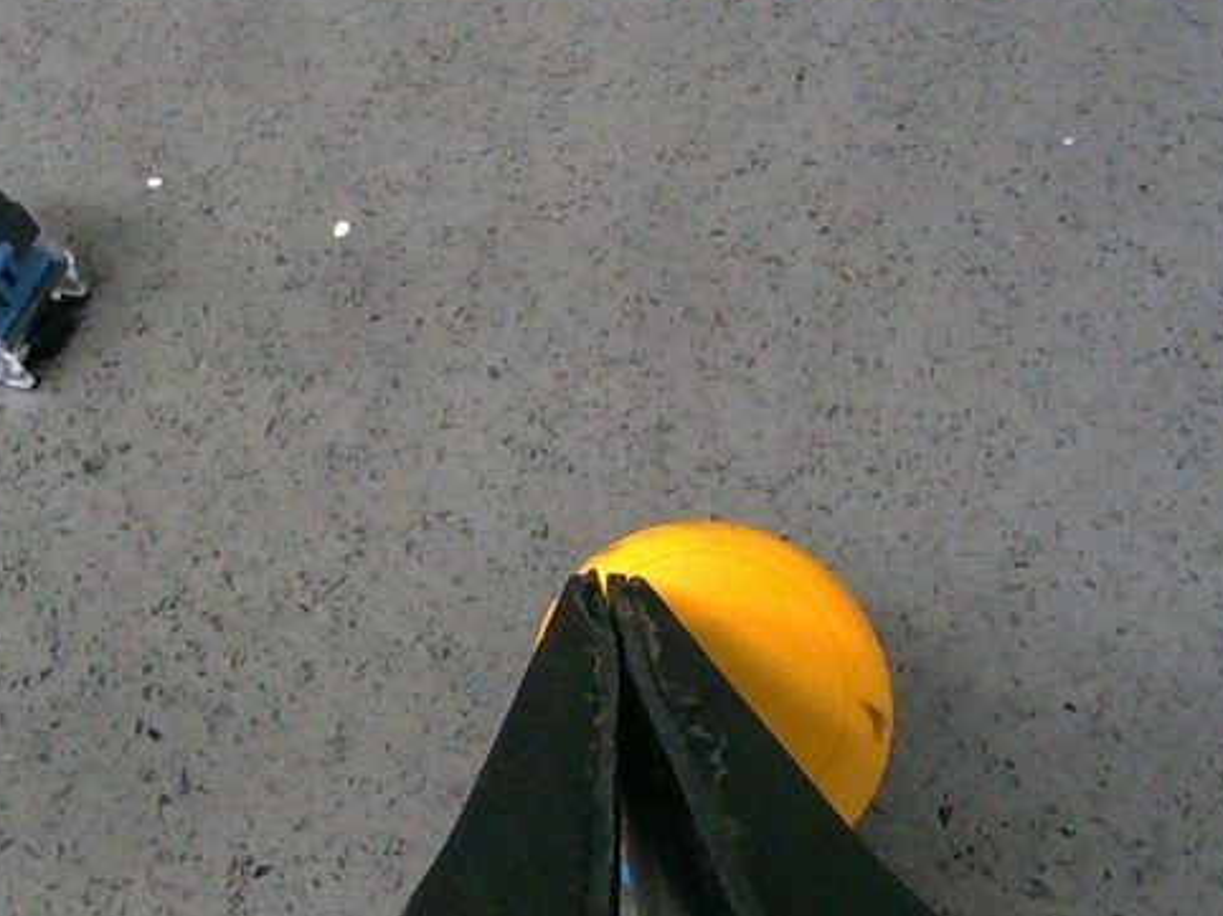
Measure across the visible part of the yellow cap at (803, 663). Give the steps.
Physical span ≈ 3.3 cm
Endpoints: (659, 526), (891, 746)
Span in the image = √((891 − 659)² + (746 − 526)²) = 320 px
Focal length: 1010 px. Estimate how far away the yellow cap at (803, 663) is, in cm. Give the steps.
Distance = focal length × physical span / span in the image = 1010 × 3.3 / 320 = 10.4 cm
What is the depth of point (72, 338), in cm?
24.8
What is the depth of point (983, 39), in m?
0.27
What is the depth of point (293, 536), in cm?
21.2
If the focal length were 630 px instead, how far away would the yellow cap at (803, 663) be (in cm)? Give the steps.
Distance = focal length × physical span / span in the image = 630 × 3.3 / 320 = 6.5 cm
